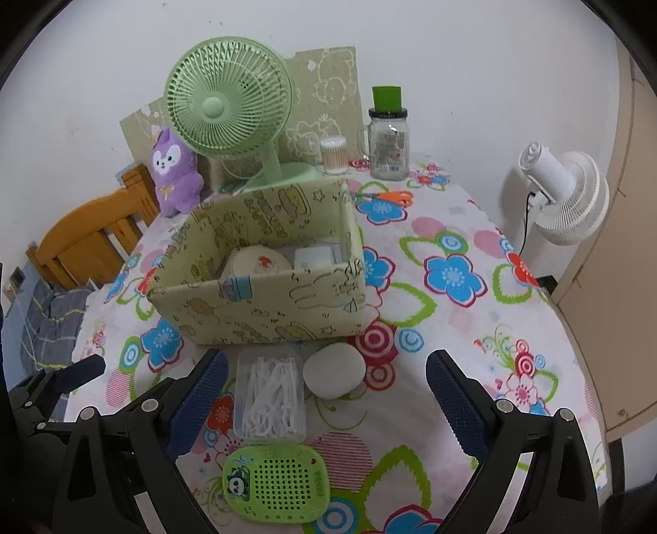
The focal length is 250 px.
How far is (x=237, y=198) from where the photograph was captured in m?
0.291

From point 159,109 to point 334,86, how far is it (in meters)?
0.427

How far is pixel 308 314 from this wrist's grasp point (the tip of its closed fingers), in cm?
8.5

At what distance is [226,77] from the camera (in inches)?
9.43

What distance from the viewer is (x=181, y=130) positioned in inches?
12.62

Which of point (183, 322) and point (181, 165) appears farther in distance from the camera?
point (181, 165)

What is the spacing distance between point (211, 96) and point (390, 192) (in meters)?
0.345

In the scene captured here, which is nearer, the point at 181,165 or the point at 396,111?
the point at 396,111

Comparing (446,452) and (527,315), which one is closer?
(446,452)

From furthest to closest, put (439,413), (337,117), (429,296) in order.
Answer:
(337,117), (429,296), (439,413)

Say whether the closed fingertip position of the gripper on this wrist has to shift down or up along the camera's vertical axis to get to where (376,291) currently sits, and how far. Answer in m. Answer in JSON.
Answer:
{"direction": "up", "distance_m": 0.024}

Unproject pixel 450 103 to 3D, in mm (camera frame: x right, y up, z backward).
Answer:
(304, 438, -453)

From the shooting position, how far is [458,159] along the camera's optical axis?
56.7cm

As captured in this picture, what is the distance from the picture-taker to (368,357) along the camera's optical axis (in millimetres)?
233

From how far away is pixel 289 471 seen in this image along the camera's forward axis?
164mm

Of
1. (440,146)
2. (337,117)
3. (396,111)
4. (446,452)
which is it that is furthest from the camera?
(440,146)

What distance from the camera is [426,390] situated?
20.1 centimetres

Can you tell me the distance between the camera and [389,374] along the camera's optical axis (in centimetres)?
21.8

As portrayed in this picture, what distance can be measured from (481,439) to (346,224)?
204mm

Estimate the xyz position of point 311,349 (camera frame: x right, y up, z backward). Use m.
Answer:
(-0.015, -0.069, -0.248)

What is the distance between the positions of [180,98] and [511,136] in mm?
802

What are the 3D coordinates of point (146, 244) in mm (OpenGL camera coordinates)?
(-406, 82, -460)

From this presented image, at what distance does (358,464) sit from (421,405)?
75 millimetres

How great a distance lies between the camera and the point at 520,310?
0.764 feet

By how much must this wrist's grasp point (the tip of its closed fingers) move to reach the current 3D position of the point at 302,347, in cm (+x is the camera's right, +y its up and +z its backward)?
(-2.5, -3.1, -12.2)

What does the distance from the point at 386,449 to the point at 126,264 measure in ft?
1.885

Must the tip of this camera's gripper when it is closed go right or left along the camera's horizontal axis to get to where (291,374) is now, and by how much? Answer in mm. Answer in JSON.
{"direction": "left", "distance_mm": 32}
